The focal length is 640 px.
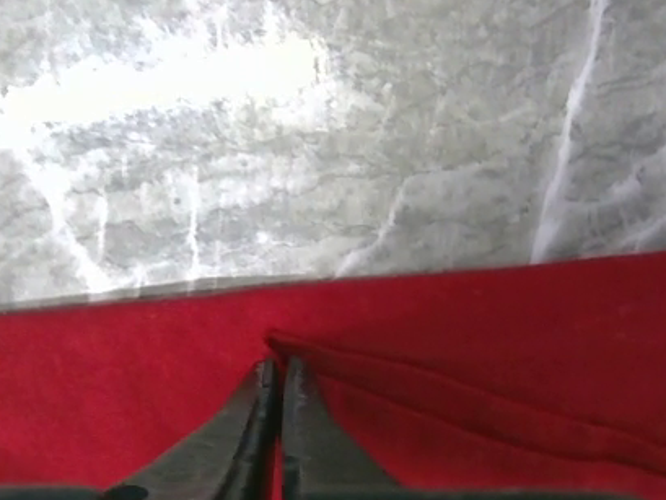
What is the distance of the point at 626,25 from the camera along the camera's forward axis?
0.13 metres

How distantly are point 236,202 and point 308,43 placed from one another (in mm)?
38

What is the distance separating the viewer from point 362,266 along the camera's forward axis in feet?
0.48

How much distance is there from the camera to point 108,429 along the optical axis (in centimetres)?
15.8

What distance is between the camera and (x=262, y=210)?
14.6cm

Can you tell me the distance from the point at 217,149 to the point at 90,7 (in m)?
0.04

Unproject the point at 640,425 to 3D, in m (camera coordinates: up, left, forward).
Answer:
(-0.038, -0.066, 0.138)

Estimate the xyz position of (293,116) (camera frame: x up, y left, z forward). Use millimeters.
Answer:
(28, 9, 139)

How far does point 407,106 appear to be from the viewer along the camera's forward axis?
5.33 inches

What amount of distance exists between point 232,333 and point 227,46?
0.210ft

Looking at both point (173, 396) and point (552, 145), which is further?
point (173, 396)

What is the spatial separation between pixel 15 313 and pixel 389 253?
98 mm

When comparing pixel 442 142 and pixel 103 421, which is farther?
pixel 103 421

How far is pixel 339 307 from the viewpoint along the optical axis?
0.480 ft

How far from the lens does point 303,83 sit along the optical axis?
0.450ft

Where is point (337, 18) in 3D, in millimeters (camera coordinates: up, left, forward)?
(46, -1, 133)

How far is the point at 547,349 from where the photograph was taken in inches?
5.44

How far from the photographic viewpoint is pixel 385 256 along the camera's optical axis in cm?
14.5

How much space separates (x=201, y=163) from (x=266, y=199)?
1.7 centimetres

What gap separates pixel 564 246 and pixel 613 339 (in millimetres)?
22
